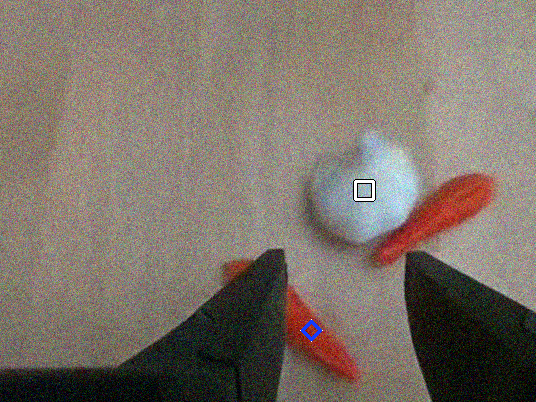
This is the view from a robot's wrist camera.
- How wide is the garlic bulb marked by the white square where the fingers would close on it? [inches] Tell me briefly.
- Around 1.4 inches, I'd say.
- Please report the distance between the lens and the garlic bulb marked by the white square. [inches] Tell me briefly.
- 5.8 inches.
